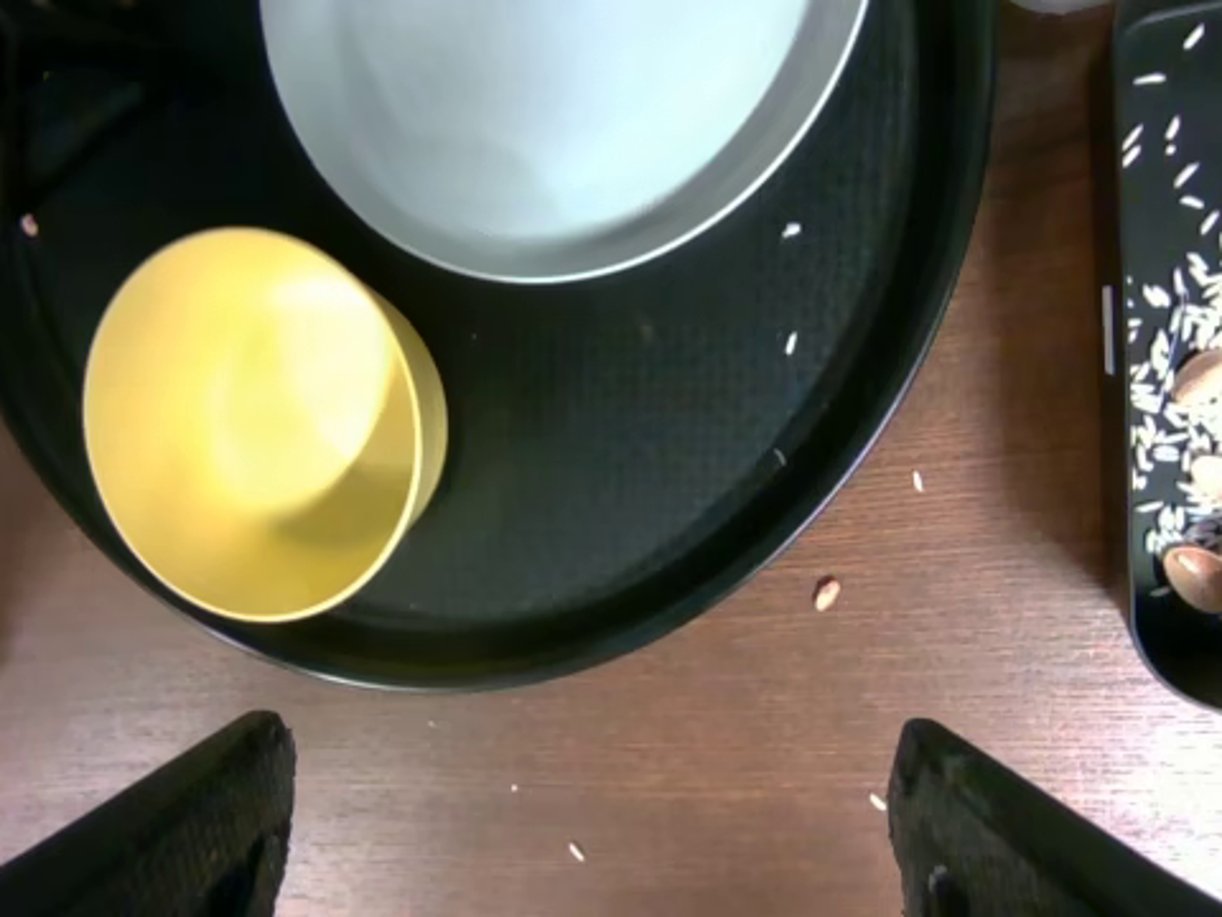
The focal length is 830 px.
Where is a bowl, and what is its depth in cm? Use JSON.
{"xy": [263, 380], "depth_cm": 29.5}
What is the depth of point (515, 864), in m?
0.30
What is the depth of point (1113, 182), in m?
0.21
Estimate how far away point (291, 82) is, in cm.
26.8
